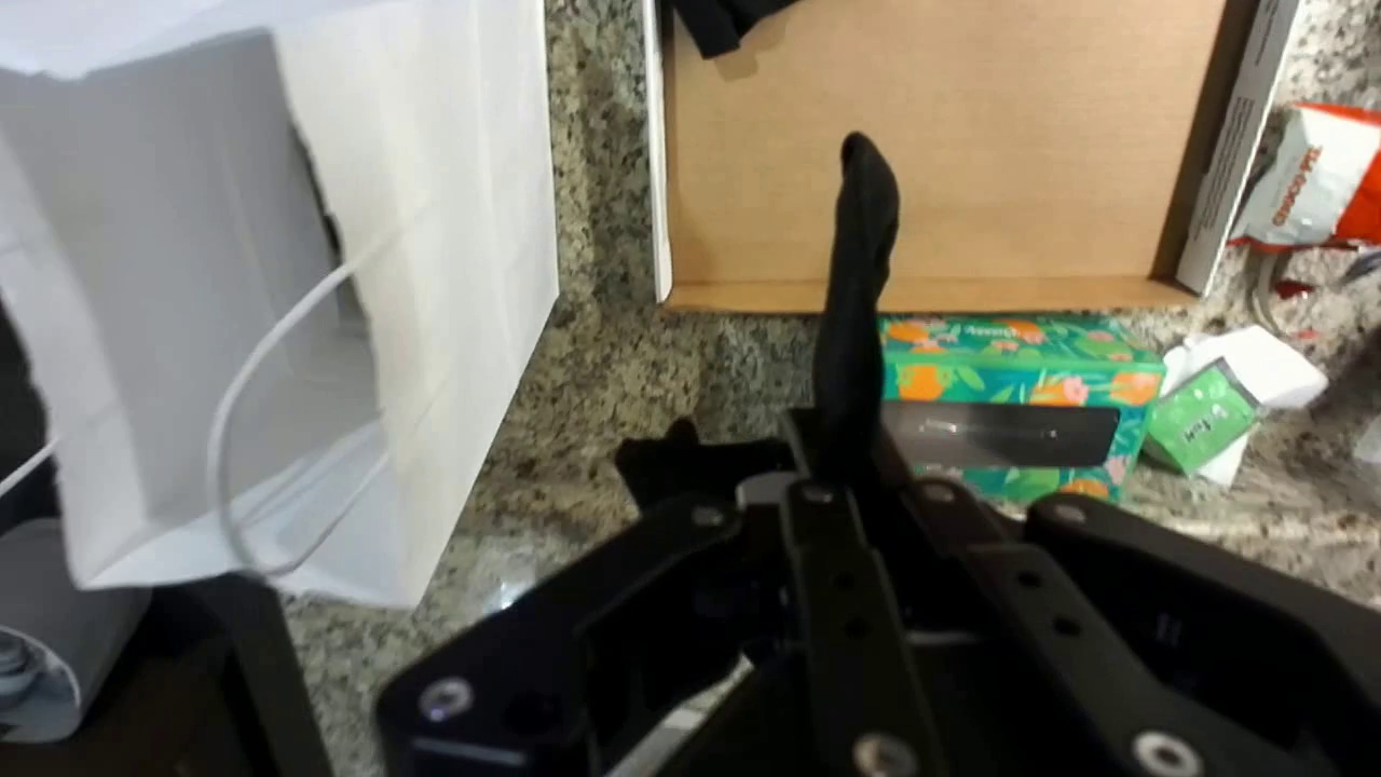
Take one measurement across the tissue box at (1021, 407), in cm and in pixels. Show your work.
True span: about 14.0 cm
Endpoints: (1021, 317), (1023, 501)
Span in the image = sqrt((1023 - 1021)^2 + (501 - 317)^2) = 184 px
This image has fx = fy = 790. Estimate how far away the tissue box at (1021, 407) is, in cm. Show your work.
Depth = focal length * true span / span in the image = 790 * 14.0 / 184 = 60.1 cm
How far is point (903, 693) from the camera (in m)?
0.077
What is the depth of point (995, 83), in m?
0.548
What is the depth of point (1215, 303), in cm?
62.8
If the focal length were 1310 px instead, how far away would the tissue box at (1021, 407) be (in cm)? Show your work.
Depth = focal length * true span / span in the image = 1310 * 14.0 / 184 = 99.7 cm
